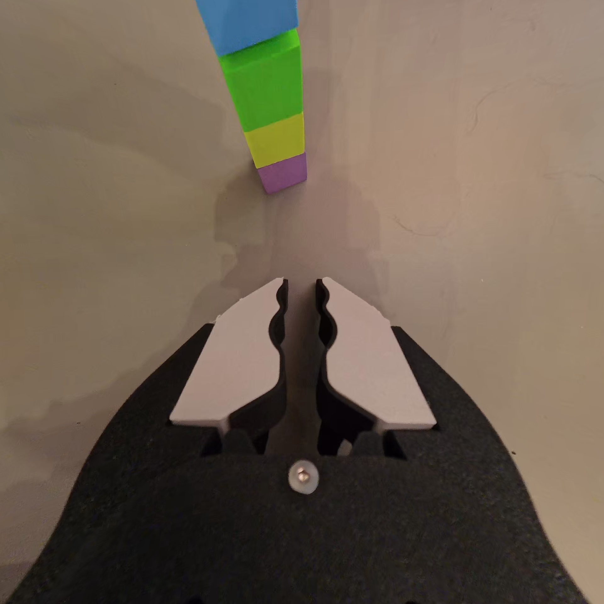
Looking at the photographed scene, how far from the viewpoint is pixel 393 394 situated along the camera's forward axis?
0.070 metres

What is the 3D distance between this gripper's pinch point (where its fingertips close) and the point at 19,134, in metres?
0.202

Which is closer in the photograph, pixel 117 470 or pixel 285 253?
pixel 117 470

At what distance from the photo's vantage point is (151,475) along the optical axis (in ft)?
0.172

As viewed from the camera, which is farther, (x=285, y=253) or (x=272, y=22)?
(x=285, y=253)

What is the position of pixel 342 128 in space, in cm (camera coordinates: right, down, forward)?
(2.4, -10.5, 15.4)

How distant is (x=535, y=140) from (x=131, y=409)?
9.23 inches

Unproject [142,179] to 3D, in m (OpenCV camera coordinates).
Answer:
(-0.097, -0.075, 0.155)

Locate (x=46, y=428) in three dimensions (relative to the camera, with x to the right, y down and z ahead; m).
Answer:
(-0.146, 0.073, 0.145)

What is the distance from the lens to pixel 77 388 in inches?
5.77

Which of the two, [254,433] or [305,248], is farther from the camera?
[305,248]

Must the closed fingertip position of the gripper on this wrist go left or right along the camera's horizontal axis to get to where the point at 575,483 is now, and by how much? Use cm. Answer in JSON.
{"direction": "right", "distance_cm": 14.4}

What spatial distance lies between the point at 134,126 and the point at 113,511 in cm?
19.8

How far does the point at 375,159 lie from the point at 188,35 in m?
0.143

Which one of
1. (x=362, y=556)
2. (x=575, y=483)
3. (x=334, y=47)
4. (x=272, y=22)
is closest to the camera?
(x=362, y=556)

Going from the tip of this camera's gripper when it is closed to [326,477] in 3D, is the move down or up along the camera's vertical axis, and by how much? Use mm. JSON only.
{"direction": "down", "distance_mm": 45}

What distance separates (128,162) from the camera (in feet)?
0.513

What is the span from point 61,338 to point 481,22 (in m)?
0.317

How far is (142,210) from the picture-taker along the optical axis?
154mm

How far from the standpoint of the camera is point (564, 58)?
152mm

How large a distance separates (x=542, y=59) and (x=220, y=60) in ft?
0.653

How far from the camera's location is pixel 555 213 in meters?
0.146

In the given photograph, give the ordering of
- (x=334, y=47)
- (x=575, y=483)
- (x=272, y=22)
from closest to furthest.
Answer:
(x=272, y=22) → (x=575, y=483) → (x=334, y=47)

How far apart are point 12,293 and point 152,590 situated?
196 mm

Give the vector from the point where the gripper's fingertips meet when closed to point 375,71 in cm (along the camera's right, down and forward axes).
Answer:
(4.4, -13.1, 1.2)

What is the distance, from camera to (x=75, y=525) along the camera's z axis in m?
0.046

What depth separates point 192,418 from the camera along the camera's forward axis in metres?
0.063
